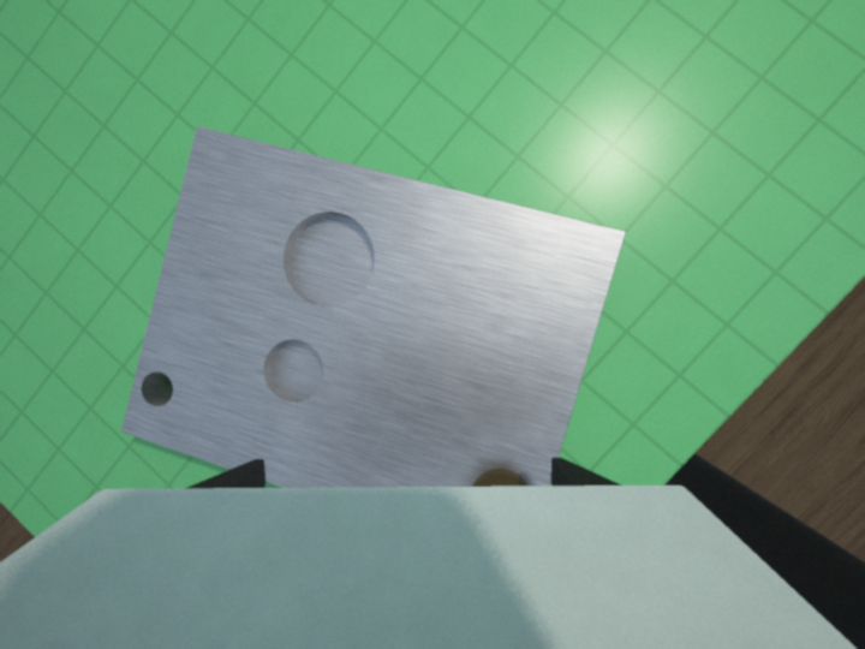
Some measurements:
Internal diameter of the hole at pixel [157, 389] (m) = 0.02
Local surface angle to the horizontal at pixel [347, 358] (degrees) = 0
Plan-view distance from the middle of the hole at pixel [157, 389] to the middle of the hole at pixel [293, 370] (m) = 0.07
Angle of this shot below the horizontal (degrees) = 83
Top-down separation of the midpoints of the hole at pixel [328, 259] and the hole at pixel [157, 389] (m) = 0.11
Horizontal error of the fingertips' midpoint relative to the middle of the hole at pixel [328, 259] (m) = 0.10
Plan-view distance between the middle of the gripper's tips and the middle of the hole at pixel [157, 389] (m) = 0.14
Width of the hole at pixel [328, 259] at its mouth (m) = 0.05
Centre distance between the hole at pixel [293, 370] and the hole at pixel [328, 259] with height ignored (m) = 0.06
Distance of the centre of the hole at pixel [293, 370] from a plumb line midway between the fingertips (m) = 0.07
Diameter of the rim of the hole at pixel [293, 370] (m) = 0.03
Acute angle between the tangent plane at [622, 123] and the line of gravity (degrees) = 90
